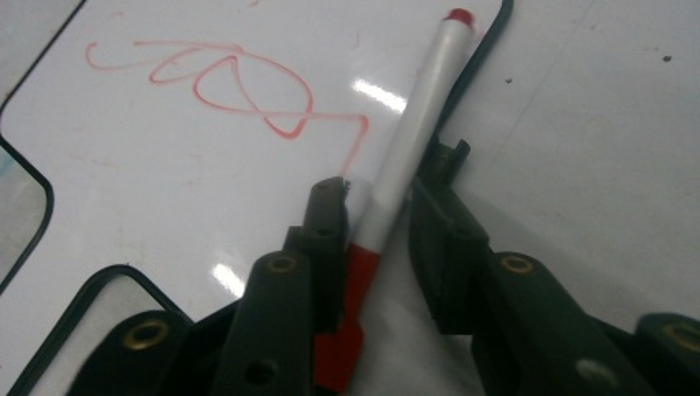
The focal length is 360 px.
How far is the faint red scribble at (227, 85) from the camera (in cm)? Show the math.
Physical span ≈ 2.8 cm
Endpoints: (217, 110), (243, 49)
Apparent span = √((243 - 217)² + (110 - 49)²) = 66 px
Depth = focal length · physical span / apparent span = 360 · 2.8 / 66 = 15.3 cm
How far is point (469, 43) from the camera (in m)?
0.117
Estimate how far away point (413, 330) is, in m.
0.101
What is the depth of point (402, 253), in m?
0.103
